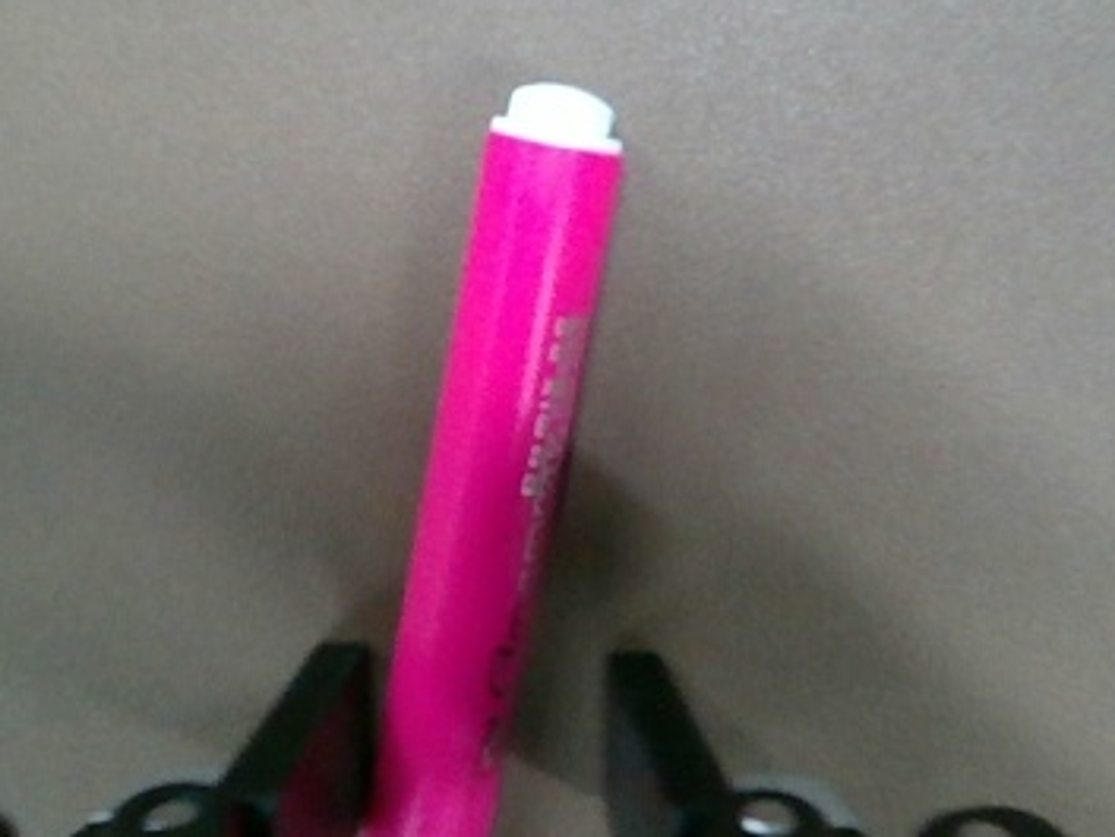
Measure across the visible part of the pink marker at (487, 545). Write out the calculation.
True size ≈ 1.4 cm
Endpoints: (417, 533), (541, 555)
Size in pixels = √((541 − 417)² + (555 − 533)²) = 126 px
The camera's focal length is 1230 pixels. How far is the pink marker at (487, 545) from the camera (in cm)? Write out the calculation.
Depth = focal length × true size / size in pixels = 1230 × 1.4 / 126 = 13.7 cm
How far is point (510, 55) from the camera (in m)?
0.14
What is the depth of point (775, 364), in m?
0.15
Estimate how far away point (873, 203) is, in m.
0.14
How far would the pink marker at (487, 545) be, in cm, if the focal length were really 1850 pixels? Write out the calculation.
Depth = focal length × true size / size in pixels = 1850 × 1.4 / 126 = 20.6 cm
